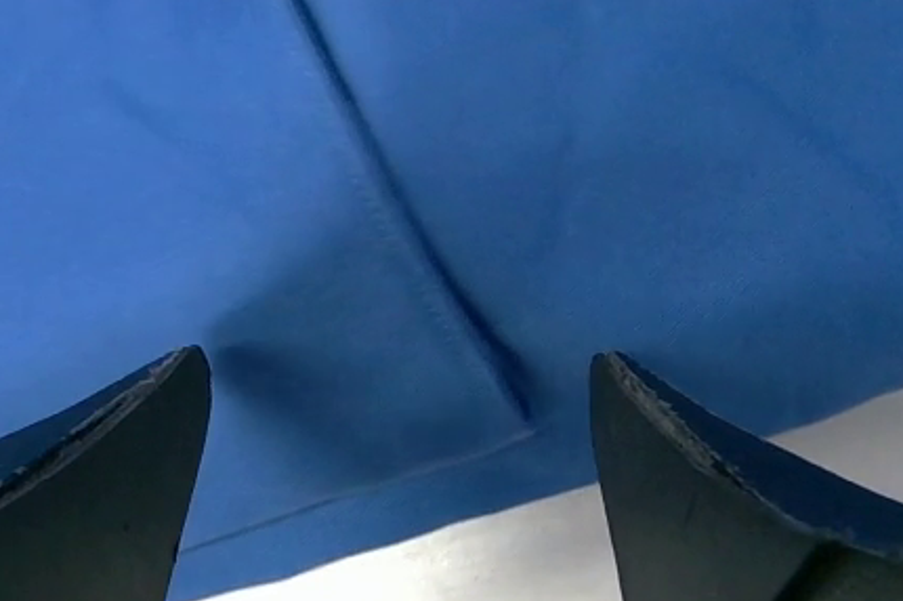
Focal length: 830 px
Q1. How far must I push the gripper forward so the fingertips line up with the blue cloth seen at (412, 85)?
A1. around 4.4 cm

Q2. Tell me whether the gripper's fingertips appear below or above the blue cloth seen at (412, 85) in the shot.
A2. below

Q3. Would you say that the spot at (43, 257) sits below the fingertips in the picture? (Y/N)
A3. N

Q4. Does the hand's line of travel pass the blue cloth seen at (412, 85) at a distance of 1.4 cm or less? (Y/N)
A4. N

